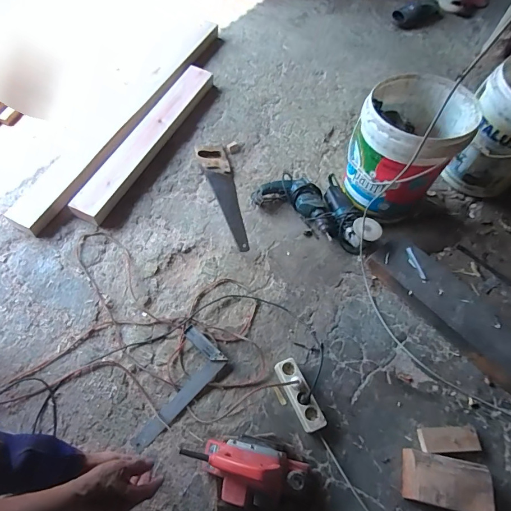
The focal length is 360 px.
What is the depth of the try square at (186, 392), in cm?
103.1
